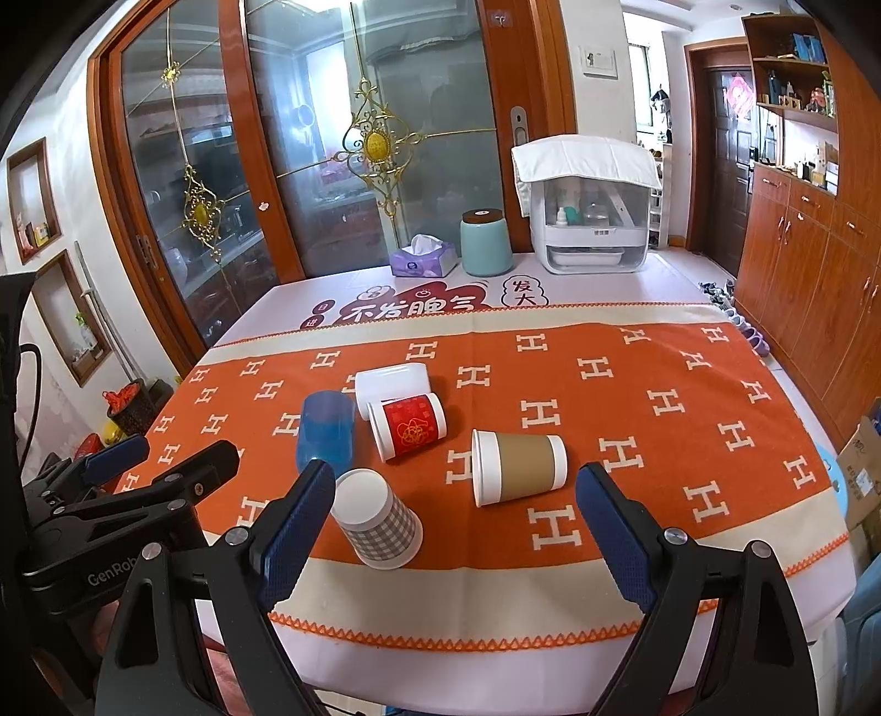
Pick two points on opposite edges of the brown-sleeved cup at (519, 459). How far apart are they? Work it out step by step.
Physical size ≈ 6.2 cm
Endpoints: (519, 434), (519, 499)
Size in pixels = 499 - 434 = 65 px
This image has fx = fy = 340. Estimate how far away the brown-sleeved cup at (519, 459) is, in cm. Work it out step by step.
Depth = focal length · physical size / size in pixels = 340 · 6.2 / 65 = 32.4 cm
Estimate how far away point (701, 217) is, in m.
2.44
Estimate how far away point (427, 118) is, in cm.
65.1
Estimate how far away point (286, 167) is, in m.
0.72
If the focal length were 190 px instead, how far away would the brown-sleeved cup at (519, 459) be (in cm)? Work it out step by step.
Depth = focal length · physical size / size in pixels = 190 · 6.2 / 65 = 18.1 cm
